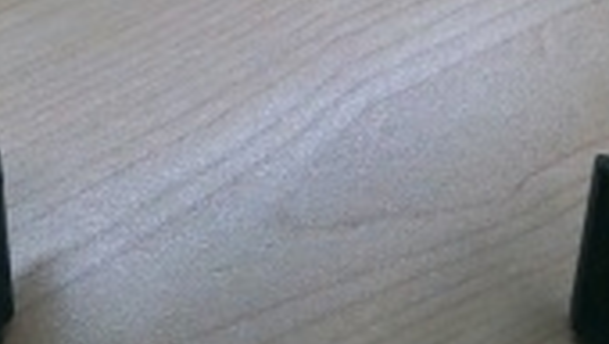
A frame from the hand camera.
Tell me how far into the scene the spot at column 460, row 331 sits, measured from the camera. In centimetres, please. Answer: Estimated at 10.6 cm.
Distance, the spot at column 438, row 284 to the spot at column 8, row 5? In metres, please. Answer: Looks like 0.080 m.
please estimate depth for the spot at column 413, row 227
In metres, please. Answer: Estimated at 0.112 m.
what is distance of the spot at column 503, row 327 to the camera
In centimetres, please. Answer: The spot at column 503, row 327 sits about 10.7 cm away.
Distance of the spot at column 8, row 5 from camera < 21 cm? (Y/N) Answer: Y.
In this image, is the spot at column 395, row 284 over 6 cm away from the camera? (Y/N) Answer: Y.
